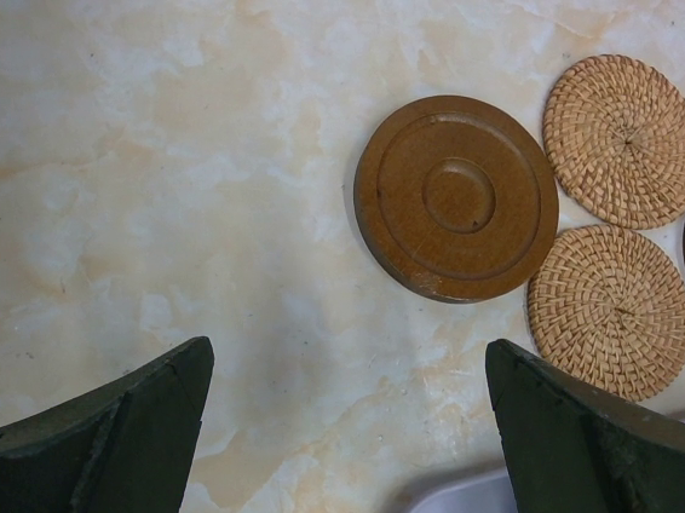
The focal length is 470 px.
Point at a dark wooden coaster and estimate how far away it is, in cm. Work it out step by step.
Position in the image: (456, 196)
Opposite edges: (456, 97), (456, 301)
Size in pixels = 301 - 97 = 204 px
Real size ≈ 10.9 cm
Depth = focal length · real size / size in pixels = 470 · 10.9 / 204 = 25.1 cm
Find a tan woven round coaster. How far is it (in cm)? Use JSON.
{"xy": [623, 139], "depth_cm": 27.1}
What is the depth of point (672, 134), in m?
0.278
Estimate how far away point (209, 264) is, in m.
0.220
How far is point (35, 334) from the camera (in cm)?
20.1
